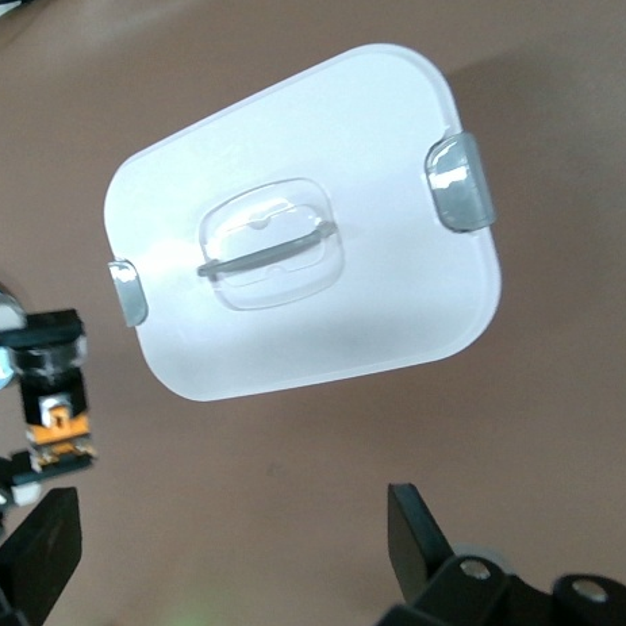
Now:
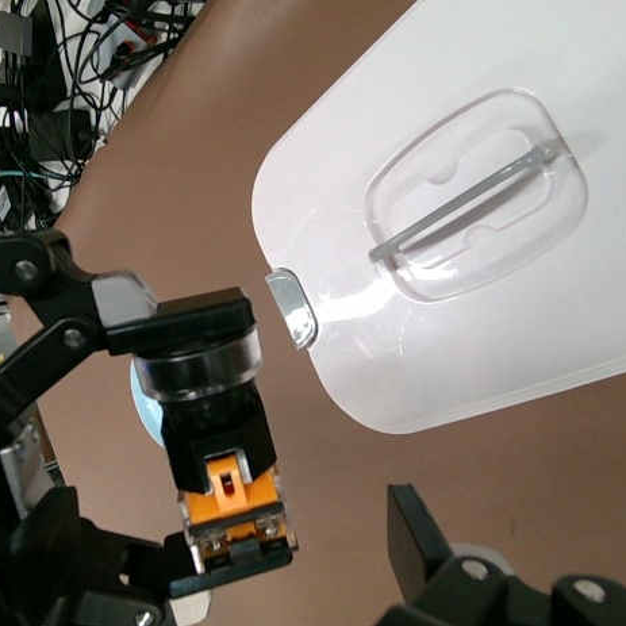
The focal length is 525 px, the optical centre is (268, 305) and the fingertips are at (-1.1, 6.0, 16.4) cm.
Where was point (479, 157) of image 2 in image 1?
[284, 220]
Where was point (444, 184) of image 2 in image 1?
[258, 230]
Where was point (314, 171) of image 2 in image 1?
[163, 190]
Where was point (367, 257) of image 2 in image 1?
[195, 270]
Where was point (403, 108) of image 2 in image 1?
[239, 166]
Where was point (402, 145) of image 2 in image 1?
[233, 193]
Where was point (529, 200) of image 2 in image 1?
[310, 258]
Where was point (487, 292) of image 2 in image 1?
[275, 312]
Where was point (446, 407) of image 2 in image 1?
[234, 386]
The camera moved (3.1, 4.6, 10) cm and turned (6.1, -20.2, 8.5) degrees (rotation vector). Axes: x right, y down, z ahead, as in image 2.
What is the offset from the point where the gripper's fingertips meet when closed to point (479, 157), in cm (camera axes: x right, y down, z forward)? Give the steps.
Match in image 1: (284, 220)
Lens distortion: small
With the camera's turn undone = (284, 220) rotated by (-6.1, 20.2, -8.5) degrees = (468, 257)
Parallax in y = 257 - 157 = 100 px
Pixels from centre = 257 - 305 = -48 px
Depth = (focal length * move down - pixels from centre * move ahead) / parallax = (525 * 4.6 - (-48) * 10) / 100 = (2415 - (-480)) / 100 = 2895 / 100 = 28.9 cm
Right of the camera = (x - centre x) * depth / focal length = (479 - 268) * 28.9 / 525 = 11.6 cm
Down from the camera = (y - centre y) * depth / focal length = (157 - 305) * 28.9 / 525 = -8.1 cm
From the fingertips = (right, down, depth) - fingertips = (11.6, -8.1, 28.9) - (-1.1, 6.0, 16.4) = (12.7, -14.1, 12.5) cm
Would closing now pinch that exact spot? no
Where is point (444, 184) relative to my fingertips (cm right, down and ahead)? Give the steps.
Match in image 1: (258, 230)
Lens distortion: small
With the camera's turn undone = (258, 230) rotated by (-6.1, 20.2, -8.5) degrees = (441, 272)
Parallax in y = 272 - 184 = 88 px
Pixels from centre = 272 - 305 = -33 px
Depth = (focal length * move down - pixels from centre * move ahead) / parallax = (525 * 4.6 - (-33) * 10) / 88 = (2415 - (-330)) / 88 = 2745 / 88 = 31.2 cm
Right of the camera = (x - centre x) * depth / focal length = (444 - 268) * 31.2 / 525 = 10.5 cm
Down from the camera = (y - centre y) * depth / focal length = (184 - 305) * 31.2 / 525 = -7.2 cm
From the fingertips = (right, down, depth) - fingertips = (10.5, -7.2, 31.2) - (-1.1, 6.0, 16.4) = (11.6, -13.2, 14.8) cm
Would closing now pinch that exact spot? no
